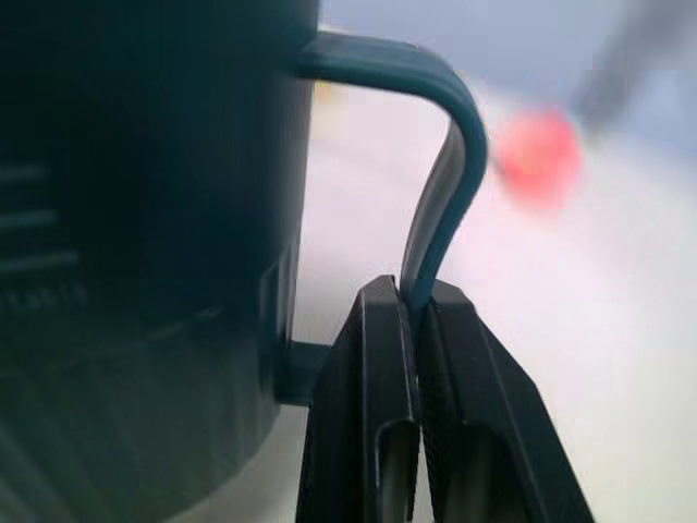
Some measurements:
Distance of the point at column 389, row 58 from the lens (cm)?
The depth is 6.0 cm.
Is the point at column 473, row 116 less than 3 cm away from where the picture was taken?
nope
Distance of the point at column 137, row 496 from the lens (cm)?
It's 8.1 cm away.
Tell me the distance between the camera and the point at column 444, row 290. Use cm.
7.9 cm.
